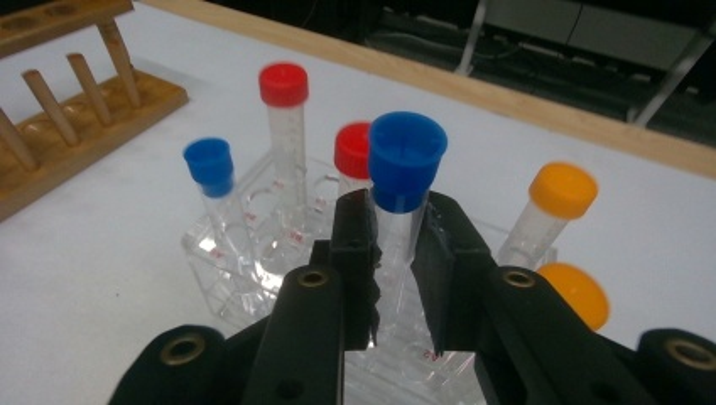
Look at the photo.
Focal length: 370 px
<question>If the image were flipped vertically, which would be further left, the orange-capped tube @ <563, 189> or the blue cap @ <409, 139>?</question>
<answer>the blue cap</answer>
<question>Someone meant to say 'the right one' of the orange-capped tube and the blue cap @ <409, 139>, as the camera sees them, but said 'the left one' by mistake. Which did they intend, the blue cap @ <409, 139> or the orange-capped tube?</question>
<answer>the orange-capped tube</answer>
<question>If a photographer sorted just the orange-capped tube and the blue cap @ <409, 139> into near and far layers, would the blue cap @ <409, 139> go in the background or the foreground?</question>
<answer>the foreground</answer>
<question>If a depth image from this camera shows near things brighter, would the blue cap @ <409, 139> appear brighter than the orange-capped tube?</question>
<answer>yes</answer>
